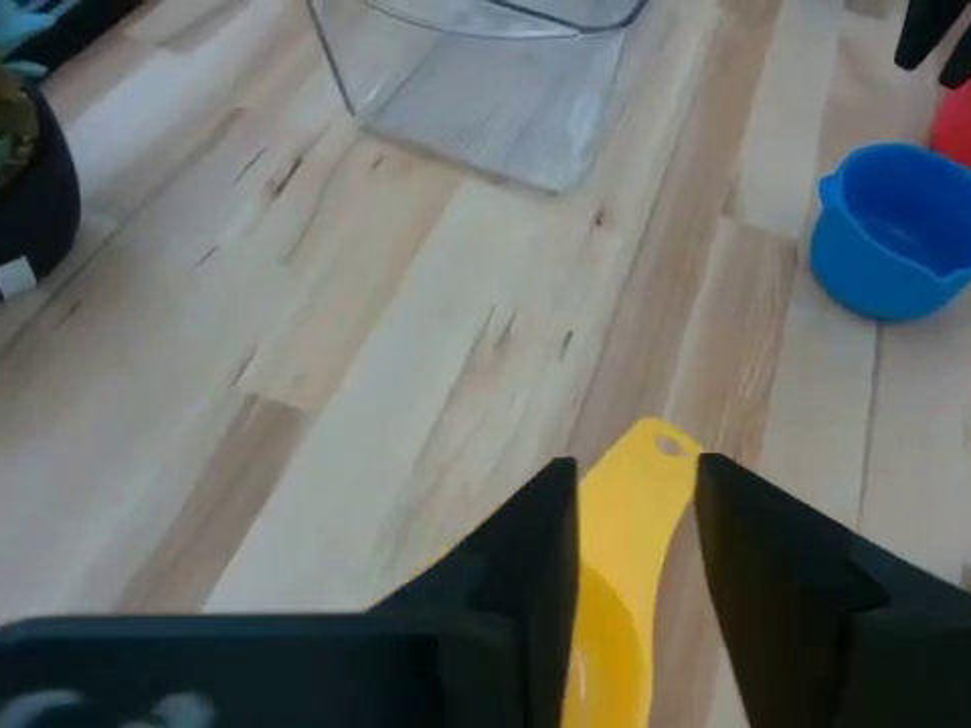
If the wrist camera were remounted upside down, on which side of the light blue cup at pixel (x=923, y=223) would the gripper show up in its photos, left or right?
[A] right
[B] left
[A]
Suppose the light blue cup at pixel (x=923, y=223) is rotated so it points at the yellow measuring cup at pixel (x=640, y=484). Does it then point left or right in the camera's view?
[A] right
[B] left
[B]
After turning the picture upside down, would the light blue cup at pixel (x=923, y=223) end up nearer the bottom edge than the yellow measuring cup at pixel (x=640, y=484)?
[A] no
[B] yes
[B]
